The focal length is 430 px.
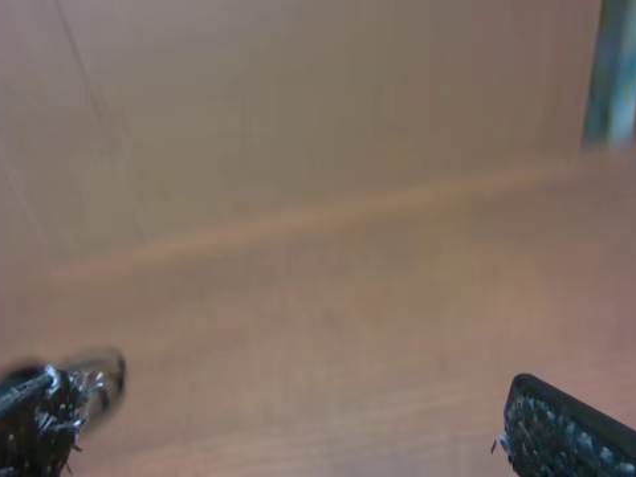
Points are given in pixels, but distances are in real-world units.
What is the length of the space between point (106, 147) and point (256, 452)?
45.8cm

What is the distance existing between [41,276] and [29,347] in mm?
156

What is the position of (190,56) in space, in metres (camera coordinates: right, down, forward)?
(-0.161, -0.229, 0.529)

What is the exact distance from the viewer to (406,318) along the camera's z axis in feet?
1.17

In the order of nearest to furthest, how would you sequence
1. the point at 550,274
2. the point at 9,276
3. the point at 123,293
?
the point at 550,274 < the point at 123,293 < the point at 9,276

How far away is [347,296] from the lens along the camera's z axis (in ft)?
1.30

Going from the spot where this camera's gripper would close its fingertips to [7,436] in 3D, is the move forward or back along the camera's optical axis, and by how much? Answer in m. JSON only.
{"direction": "back", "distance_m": 0.024}

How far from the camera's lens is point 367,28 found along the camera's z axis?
0.55 metres

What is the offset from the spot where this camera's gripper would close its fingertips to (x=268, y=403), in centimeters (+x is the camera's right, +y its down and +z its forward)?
(-3.1, 8.3, 20.9)

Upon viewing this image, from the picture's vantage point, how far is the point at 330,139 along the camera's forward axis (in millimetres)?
606

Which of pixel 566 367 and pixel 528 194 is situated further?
pixel 528 194

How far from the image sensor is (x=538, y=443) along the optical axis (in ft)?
0.28

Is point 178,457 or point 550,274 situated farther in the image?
point 550,274

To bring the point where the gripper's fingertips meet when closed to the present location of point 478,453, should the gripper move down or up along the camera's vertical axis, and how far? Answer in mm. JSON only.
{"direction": "down", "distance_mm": 89}

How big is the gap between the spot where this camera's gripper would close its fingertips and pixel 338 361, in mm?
242

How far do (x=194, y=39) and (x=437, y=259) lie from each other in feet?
1.28

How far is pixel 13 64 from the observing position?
50.0cm

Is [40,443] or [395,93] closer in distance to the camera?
[40,443]

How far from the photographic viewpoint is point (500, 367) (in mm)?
300

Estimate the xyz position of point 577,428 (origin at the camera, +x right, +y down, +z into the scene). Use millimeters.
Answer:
(43, 32, 73)

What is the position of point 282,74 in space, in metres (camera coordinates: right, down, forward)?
(-0.046, -0.213, 0.557)

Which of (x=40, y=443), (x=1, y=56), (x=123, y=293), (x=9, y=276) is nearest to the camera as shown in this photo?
(x=40, y=443)

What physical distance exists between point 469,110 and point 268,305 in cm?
42.0

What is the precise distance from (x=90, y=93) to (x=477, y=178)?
1.663ft

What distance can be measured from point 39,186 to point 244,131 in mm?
291

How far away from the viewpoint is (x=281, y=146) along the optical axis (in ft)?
1.96

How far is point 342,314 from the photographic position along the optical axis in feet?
1.23
